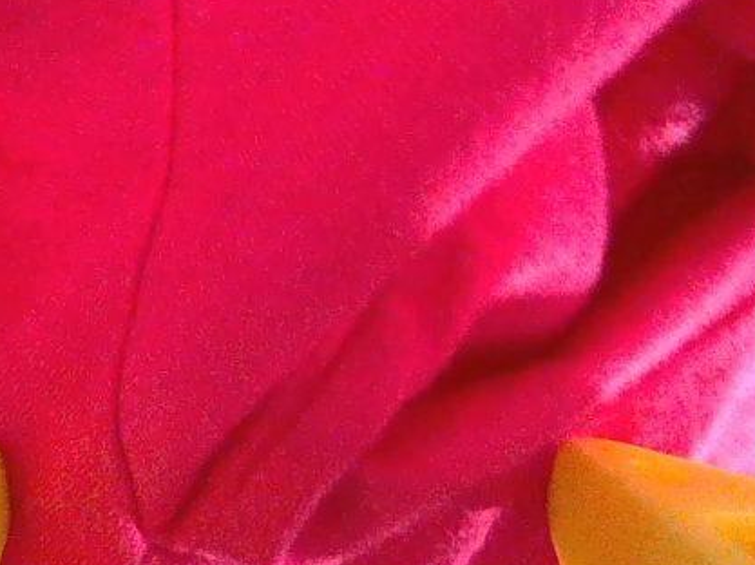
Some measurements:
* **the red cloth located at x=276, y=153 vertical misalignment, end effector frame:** up: 0.041 metres
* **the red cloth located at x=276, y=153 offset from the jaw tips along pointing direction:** 0.012 metres
